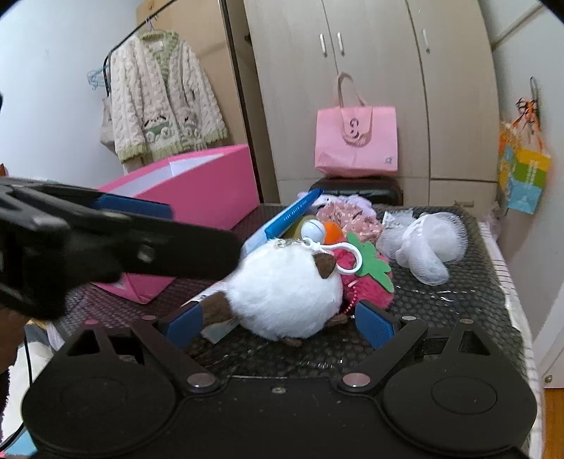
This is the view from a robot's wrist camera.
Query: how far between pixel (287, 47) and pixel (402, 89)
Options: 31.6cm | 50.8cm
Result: 50.8cm
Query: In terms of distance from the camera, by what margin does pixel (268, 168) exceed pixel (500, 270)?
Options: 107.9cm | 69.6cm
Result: 107.9cm
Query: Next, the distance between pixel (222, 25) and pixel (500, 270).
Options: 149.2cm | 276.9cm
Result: 149.2cm
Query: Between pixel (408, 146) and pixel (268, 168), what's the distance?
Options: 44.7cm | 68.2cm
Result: 68.2cm
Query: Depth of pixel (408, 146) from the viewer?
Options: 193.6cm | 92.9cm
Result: 92.9cm
